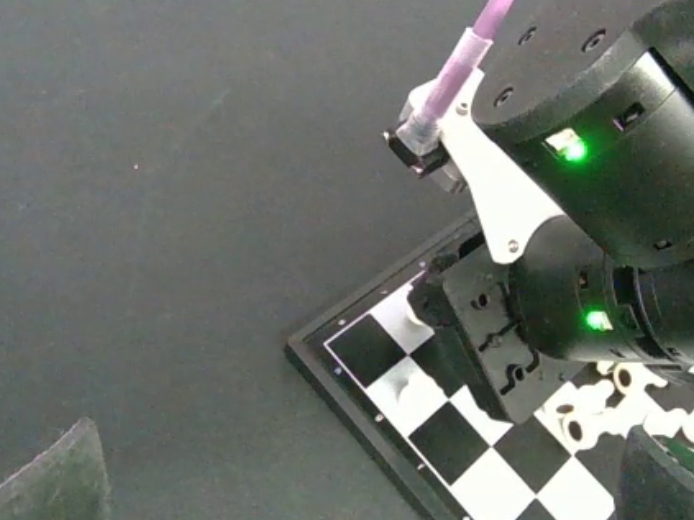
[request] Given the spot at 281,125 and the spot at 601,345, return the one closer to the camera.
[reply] The spot at 601,345.
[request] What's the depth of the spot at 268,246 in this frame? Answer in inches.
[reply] 15.2 inches.
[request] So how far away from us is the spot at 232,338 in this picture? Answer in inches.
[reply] 13.8 inches.
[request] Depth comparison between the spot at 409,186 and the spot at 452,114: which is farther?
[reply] The spot at 409,186.
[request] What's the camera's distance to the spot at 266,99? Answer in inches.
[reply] 17.6 inches.
